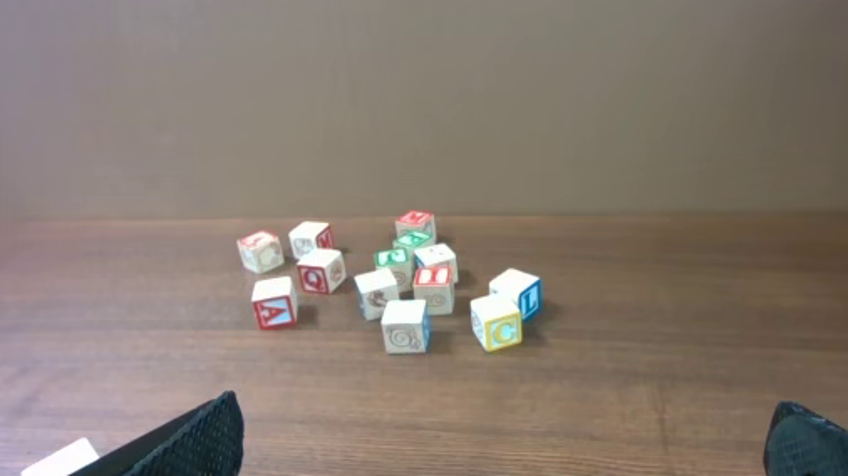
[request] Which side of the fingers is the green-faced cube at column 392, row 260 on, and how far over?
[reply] 0.101 m to the left
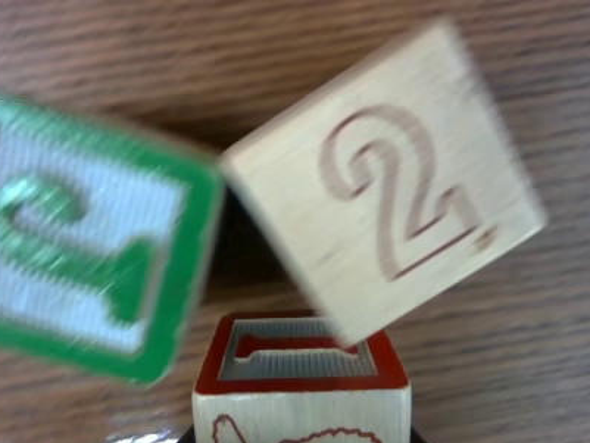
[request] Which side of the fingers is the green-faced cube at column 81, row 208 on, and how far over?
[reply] 0.026 m to the left
